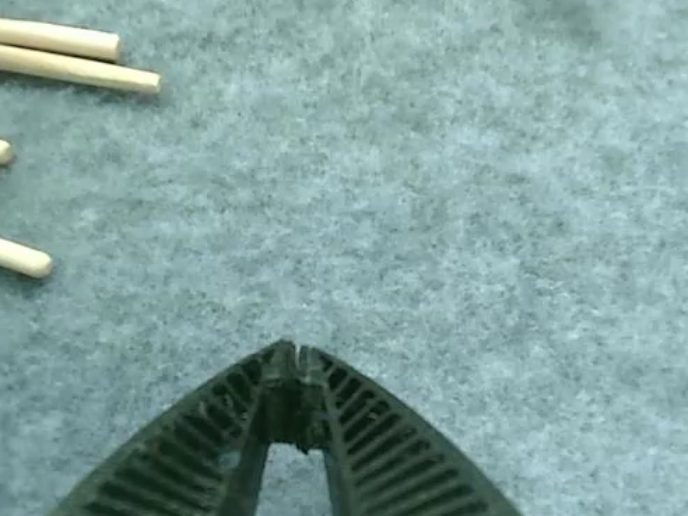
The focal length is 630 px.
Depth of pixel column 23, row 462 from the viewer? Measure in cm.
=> 13.2 centimetres or so.
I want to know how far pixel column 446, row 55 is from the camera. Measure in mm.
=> It's roughly 157 millimetres from the lens.
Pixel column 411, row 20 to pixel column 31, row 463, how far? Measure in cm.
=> About 13.4 centimetres, straight-line.
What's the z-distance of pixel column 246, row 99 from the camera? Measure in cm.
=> Roughly 15.0 centimetres.
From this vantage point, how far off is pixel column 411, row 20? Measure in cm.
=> It's about 15.8 centimetres away.
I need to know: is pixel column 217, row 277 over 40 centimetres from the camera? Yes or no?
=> no
